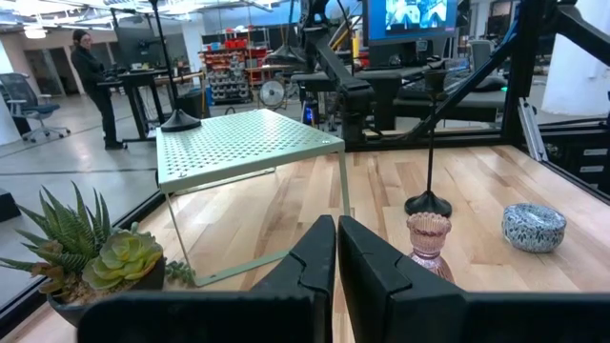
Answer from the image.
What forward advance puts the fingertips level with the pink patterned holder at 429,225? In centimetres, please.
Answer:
Roughly 15cm.
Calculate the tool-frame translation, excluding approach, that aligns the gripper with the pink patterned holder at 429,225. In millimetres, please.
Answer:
Right 101mm / down 85mm.
